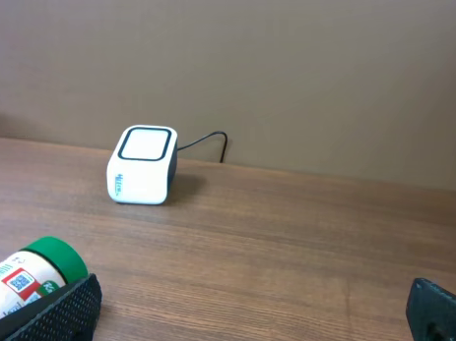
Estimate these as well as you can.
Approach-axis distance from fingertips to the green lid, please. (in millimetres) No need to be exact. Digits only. 161
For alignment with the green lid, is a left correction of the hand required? yes
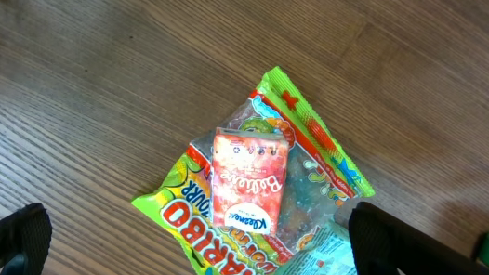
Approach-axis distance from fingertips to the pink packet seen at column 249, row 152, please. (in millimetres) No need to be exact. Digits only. 107
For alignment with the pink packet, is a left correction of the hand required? no
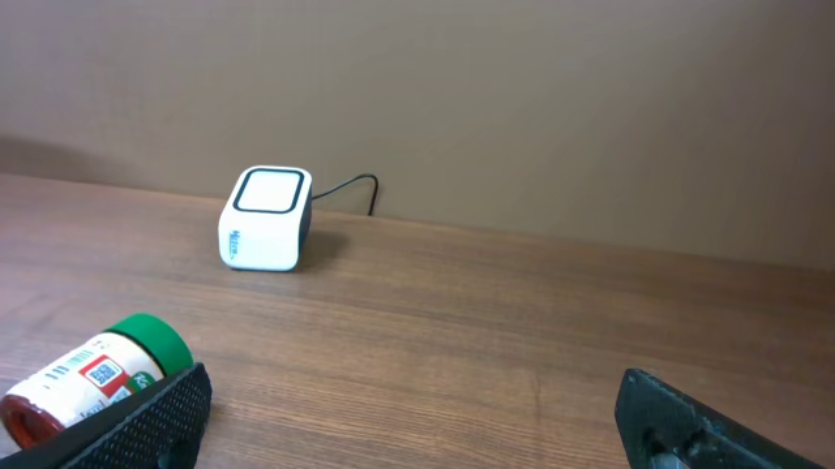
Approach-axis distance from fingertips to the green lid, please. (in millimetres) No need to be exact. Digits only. 161
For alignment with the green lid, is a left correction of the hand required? yes
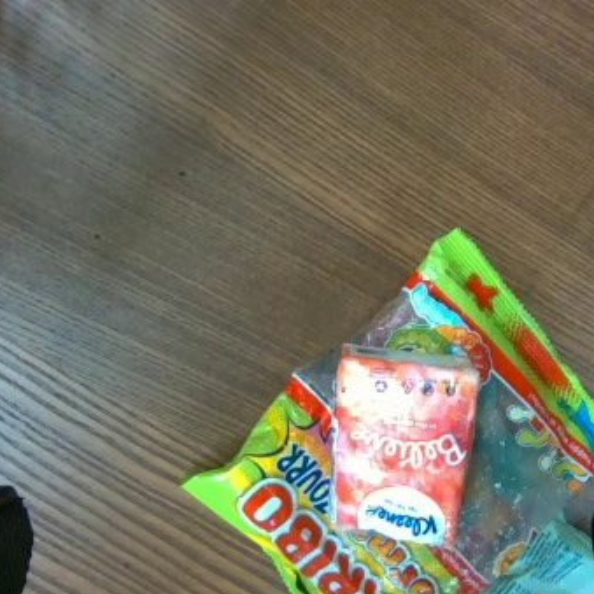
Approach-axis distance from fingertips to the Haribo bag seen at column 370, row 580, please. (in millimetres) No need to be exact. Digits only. 102
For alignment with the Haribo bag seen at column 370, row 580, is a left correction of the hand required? no
